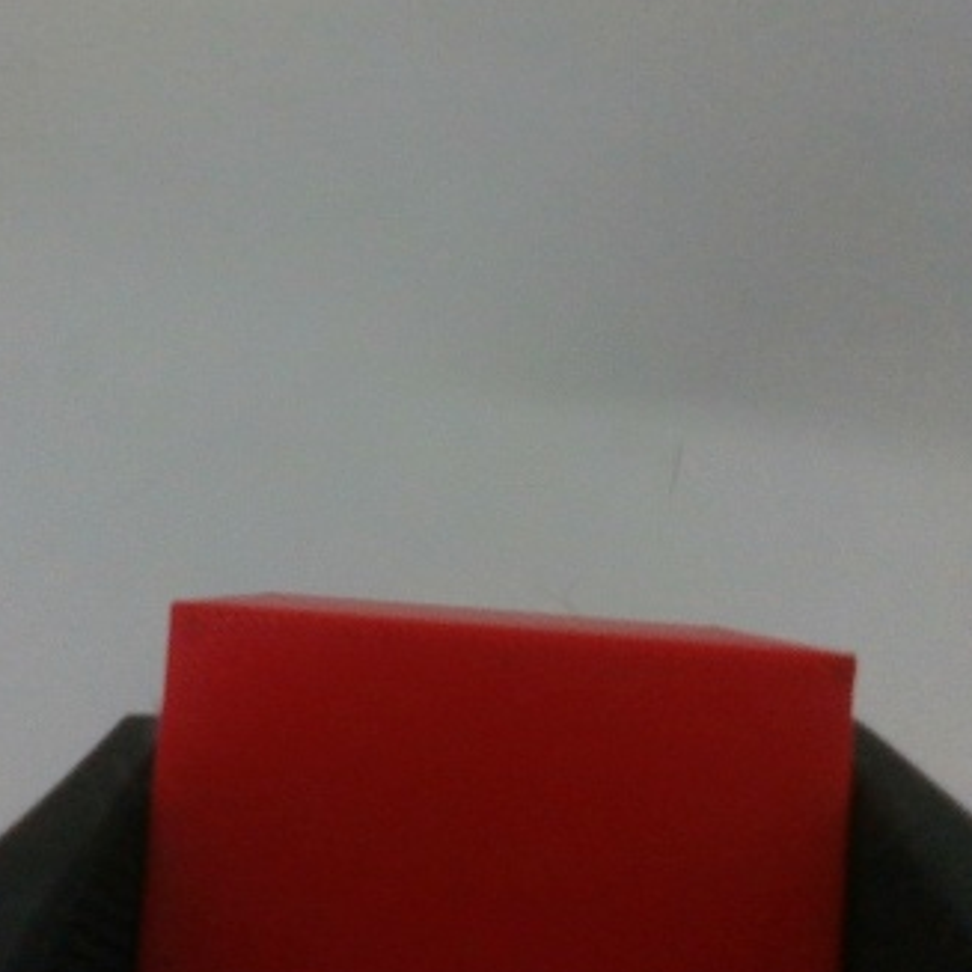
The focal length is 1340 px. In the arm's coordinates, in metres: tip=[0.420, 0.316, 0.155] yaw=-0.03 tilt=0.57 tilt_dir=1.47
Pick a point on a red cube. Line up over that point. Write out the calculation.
Red cube: at (497, 786)
Where the gripper would land: (477, 813)
Offset right in the image ≈ 0.000 m
Offset up in the image ≈ 0.003 m
Image right, in the arm's axes = (cos(yaw), sin(yaw)) = (cos(-0.03), sin(-0.03)) = (1.000, -0.030)
Image up, in the arm's axes = (-sin(yaw), cos(yaw)) = (0.030, 1.000)
Move = offset right * image right + offset up * image up = 0.000 * (1.000, -0.030) + 0.003 * (0.030, 1.000) = (0.000, 0.003) m
New position = tip + move = (0.420, 0.316) + (0.000, 0.003) = (0.420, 0.319) m
Distance to move = sqrt(0.000^2 + 0.003^2) = 0.003 m
Lined up before the move (within 0.02 m)? 0.003 < 0.02, so yes
